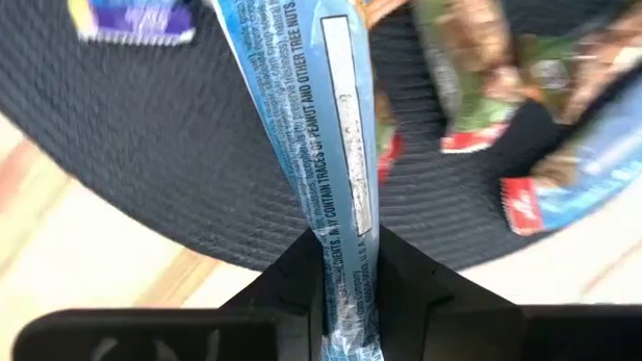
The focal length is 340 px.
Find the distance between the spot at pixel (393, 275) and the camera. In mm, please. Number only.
76
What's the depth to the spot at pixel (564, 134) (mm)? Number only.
158
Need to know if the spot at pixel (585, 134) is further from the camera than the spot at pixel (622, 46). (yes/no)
yes
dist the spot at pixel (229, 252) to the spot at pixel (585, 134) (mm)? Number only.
169
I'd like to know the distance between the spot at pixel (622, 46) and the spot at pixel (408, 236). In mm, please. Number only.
112
